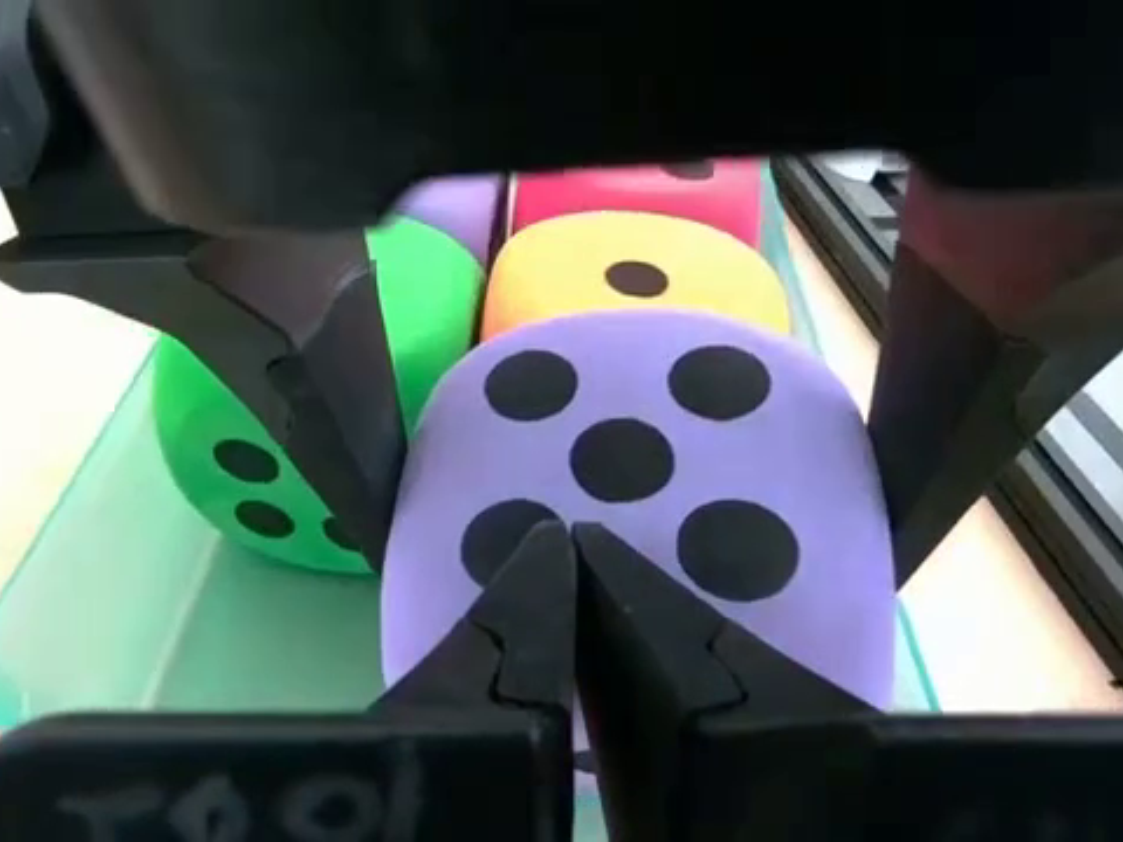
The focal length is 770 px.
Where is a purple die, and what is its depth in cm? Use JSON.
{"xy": [653, 422], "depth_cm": 11.6}
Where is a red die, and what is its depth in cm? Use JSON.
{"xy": [667, 190], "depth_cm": 19.2}
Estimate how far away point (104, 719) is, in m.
0.036
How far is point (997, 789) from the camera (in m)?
0.036
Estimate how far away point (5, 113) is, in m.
0.074
